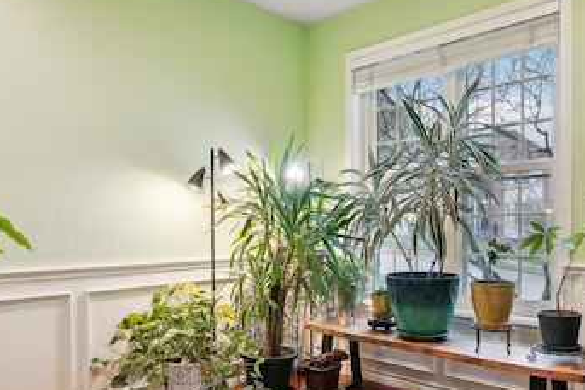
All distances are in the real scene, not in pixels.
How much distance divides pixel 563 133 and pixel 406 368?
1.71 meters

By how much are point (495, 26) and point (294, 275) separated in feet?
5.89

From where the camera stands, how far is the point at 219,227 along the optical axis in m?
3.32

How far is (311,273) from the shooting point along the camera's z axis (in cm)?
280

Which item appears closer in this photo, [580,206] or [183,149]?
[580,206]

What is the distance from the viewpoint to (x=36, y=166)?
105 inches

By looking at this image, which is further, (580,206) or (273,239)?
(273,239)

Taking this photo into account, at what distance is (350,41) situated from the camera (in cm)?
366

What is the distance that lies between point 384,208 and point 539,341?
43.5 inches

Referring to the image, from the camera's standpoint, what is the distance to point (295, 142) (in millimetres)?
3875

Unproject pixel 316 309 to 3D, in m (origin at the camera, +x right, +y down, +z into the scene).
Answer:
(0.15, 0.69, 3.01)

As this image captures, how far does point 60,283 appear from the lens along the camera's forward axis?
2.68 metres

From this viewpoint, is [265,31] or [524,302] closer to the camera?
[524,302]

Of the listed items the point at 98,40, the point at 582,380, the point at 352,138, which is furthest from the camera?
the point at 352,138

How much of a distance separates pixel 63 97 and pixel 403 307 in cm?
206

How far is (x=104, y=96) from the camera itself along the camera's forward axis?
2.91 m

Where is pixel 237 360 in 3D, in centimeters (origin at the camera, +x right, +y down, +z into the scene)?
(-33, 103, 312)

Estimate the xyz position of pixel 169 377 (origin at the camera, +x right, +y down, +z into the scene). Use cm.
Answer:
(-61, 92, 257)

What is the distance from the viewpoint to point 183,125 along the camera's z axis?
10.5ft

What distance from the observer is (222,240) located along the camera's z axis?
10.9 ft

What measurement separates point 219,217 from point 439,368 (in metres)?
1.67

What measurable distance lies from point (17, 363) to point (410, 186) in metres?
2.11

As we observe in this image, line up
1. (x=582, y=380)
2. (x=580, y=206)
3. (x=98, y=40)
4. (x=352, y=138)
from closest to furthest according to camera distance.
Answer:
(x=582, y=380) → (x=580, y=206) → (x=98, y=40) → (x=352, y=138)
